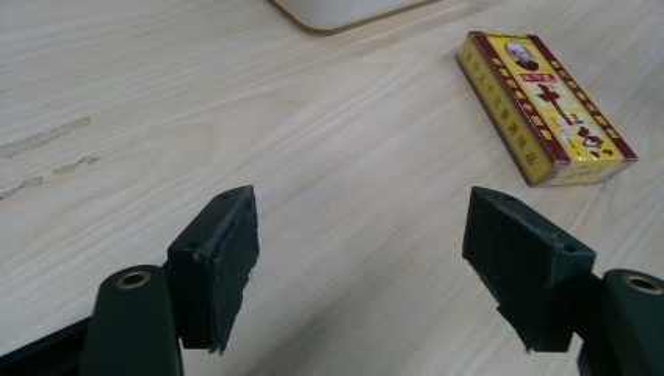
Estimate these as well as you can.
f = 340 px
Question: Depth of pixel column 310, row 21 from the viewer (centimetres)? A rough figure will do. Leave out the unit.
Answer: 23

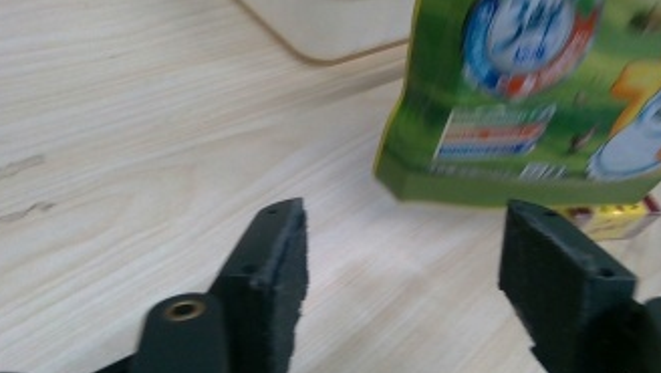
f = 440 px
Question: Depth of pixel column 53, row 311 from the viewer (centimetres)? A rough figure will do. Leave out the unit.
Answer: 16

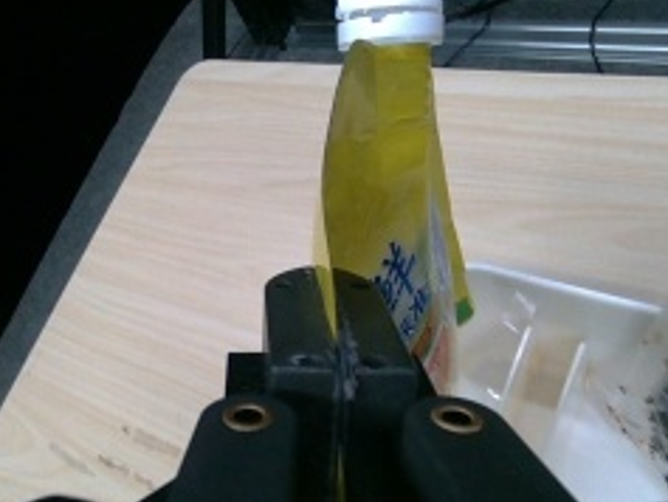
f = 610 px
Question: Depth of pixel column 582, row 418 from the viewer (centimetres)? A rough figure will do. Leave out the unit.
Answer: 32

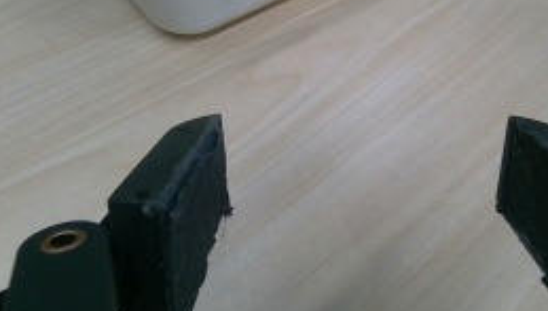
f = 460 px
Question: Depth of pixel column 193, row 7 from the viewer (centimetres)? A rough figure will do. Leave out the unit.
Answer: 21

